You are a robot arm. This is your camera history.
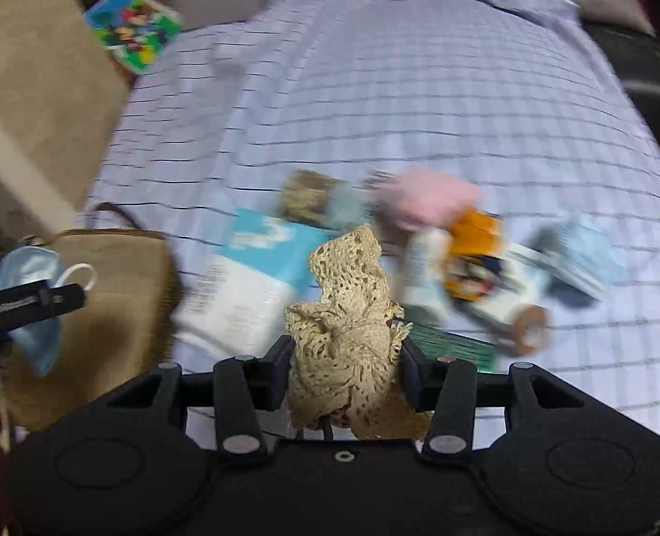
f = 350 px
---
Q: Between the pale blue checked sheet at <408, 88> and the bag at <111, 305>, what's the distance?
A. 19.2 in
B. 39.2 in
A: A
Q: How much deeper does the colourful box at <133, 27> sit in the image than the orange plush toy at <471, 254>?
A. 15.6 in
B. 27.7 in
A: A
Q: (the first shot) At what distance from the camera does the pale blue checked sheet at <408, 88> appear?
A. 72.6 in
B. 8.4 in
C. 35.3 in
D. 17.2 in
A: D
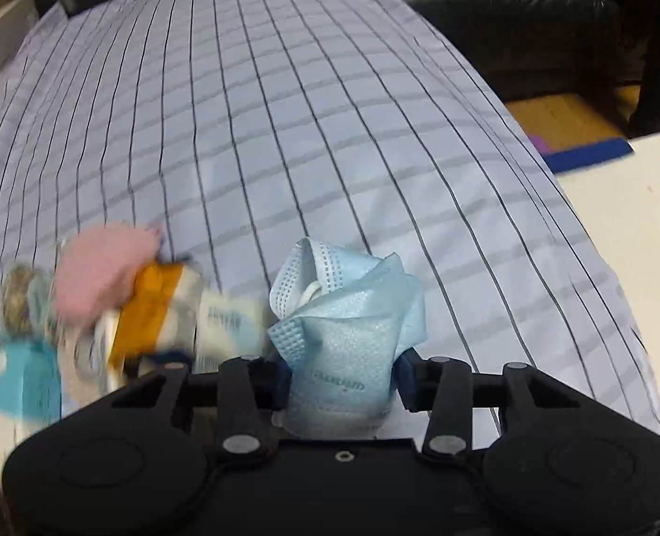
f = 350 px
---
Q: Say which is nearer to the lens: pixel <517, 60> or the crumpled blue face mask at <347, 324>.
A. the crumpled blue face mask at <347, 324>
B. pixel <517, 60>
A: A
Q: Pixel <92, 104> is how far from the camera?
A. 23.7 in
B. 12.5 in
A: B
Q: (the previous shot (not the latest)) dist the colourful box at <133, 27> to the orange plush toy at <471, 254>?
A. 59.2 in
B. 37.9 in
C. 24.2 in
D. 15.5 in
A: B
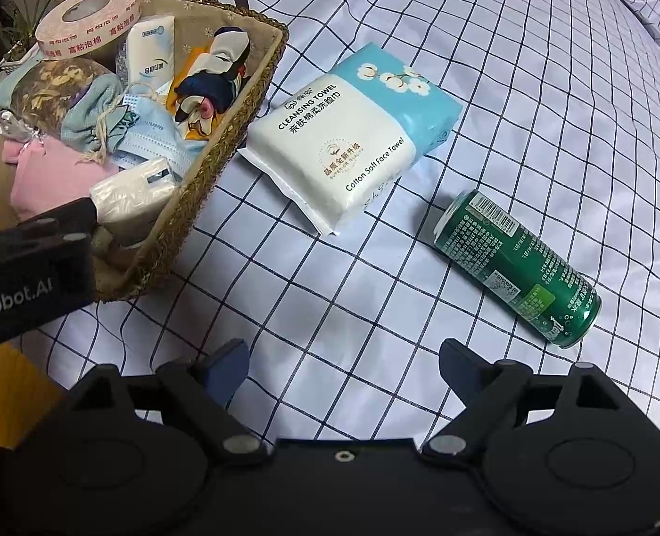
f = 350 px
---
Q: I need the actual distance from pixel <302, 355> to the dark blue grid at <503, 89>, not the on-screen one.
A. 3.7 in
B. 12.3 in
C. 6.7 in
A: B
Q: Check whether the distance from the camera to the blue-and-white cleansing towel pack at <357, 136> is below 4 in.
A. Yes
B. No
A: B
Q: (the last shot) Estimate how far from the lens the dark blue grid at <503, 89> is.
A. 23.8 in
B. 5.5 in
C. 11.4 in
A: C
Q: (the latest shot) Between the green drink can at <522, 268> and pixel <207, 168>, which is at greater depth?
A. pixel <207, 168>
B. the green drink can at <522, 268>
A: B
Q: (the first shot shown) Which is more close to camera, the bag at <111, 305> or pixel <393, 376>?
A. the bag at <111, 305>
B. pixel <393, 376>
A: B
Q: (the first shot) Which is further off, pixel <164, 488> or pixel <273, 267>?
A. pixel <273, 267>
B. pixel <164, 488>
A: A
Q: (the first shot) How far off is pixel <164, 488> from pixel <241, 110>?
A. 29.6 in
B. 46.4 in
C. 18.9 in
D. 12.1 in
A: C
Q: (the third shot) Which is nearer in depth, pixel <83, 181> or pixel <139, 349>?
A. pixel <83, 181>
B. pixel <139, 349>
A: A
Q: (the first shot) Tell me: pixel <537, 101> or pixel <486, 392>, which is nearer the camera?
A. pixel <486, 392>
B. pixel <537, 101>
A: A
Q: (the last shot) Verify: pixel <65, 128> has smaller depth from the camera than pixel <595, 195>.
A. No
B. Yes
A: B
